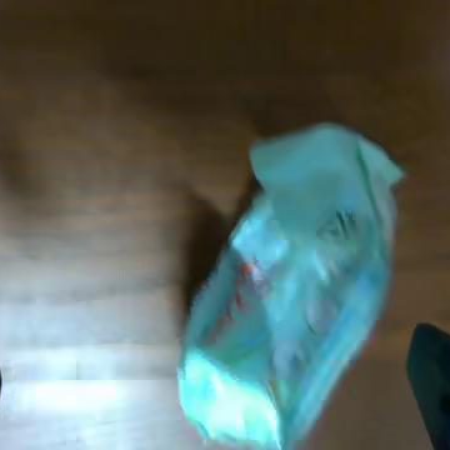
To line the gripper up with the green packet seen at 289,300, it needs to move 0.03 meters to the right.
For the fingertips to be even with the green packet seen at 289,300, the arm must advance 0.04 meters.
